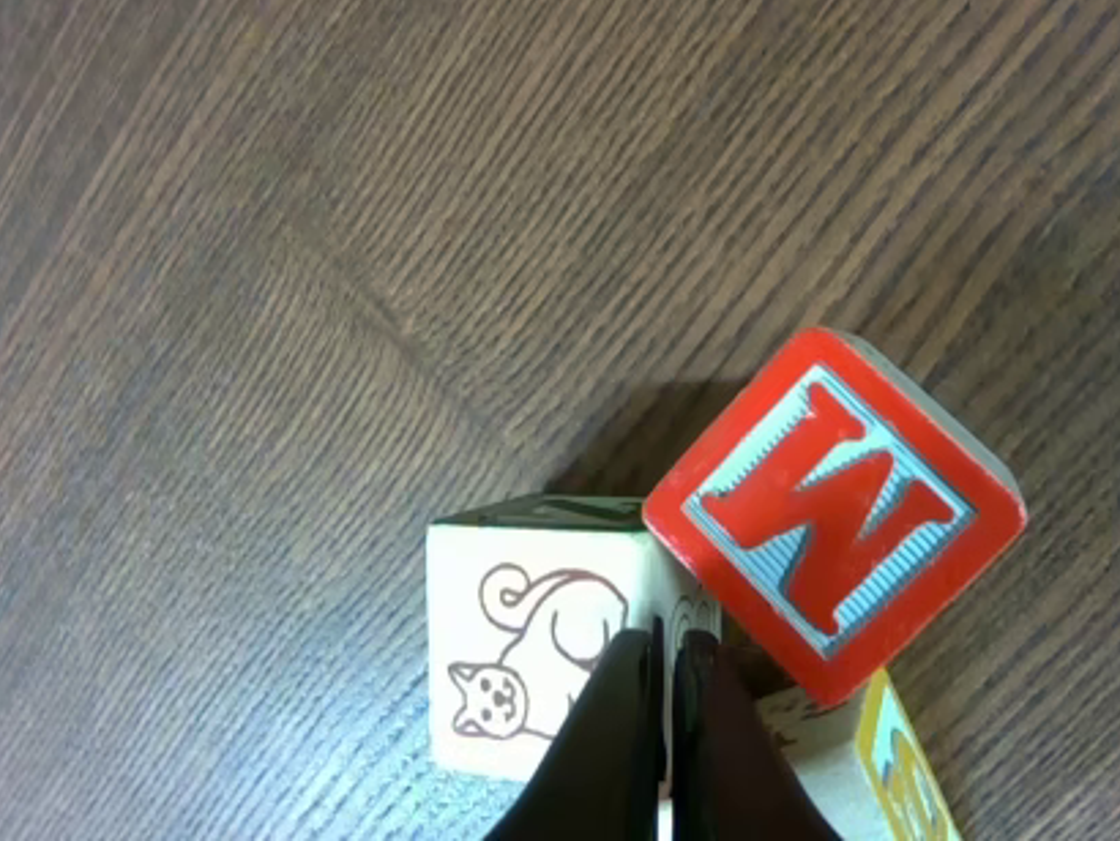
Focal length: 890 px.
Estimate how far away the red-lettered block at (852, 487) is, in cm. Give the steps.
Actual span ≈ 3.1 cm
Endpoints: (729, 611), (936, 404)
Span in pixels = √((936 − 729)² + (611 − 404)²) = 293 px
Distance = focal length × actual span / span in pixels = 890 × 3.1 / 293 = 9.4 cm
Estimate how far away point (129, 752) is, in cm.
16.6
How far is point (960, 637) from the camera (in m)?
0.117
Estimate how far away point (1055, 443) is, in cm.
11.4
